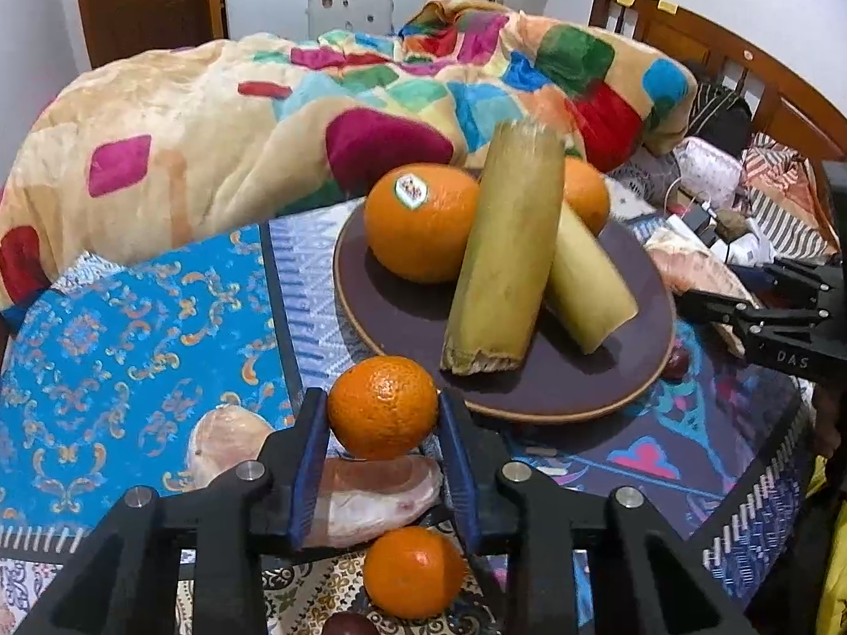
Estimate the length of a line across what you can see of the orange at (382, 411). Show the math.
Real span ≈ 3.2 cm
Endpoints: (382, 356), (382, 459)
Span in pixels = 459 - 356 = 103 px
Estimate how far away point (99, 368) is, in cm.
16.9
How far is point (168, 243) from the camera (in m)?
0.361
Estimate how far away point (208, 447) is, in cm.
13.1
